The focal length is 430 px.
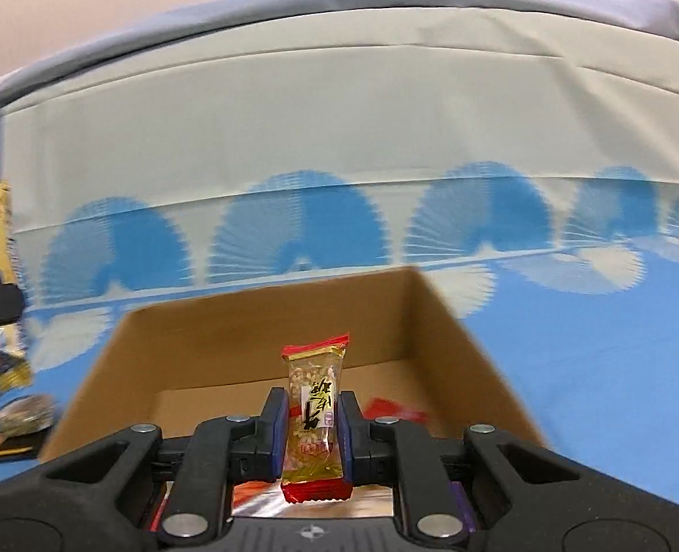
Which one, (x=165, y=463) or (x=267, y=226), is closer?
(x=165, y=463)

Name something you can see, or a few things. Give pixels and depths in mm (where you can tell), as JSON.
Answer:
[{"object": "red-ended rice bar", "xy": [317, 420]}, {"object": "cardboard box", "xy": [445, 354], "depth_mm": 325}, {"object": "bed", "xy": [665, 374], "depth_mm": 369}, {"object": "blue fan-patterned cover", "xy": [295, 229], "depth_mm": 641}]

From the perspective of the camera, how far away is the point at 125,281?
621 millimetres

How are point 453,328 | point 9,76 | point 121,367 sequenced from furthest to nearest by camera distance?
point 9,76, point 121,367, point 453,328

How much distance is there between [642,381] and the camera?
36.9cm

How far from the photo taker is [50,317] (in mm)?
611

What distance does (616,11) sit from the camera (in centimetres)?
64.1

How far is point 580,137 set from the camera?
25.75 inches

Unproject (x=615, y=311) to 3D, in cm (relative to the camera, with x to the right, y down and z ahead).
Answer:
(37.4, 4.2, 49.8)

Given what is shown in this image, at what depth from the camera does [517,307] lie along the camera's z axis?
0.542 meters

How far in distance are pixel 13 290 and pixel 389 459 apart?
175mm

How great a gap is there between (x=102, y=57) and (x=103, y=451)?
712 millimetres

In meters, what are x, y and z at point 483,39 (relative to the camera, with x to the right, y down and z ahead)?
(0.243, -0.394, 0.615)

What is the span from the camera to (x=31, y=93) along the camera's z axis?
551 millimetres

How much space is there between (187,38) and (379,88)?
1.030 feet

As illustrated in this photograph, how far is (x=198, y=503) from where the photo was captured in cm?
5.9

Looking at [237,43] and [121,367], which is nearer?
[121,367]

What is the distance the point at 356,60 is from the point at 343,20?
7.4 cm
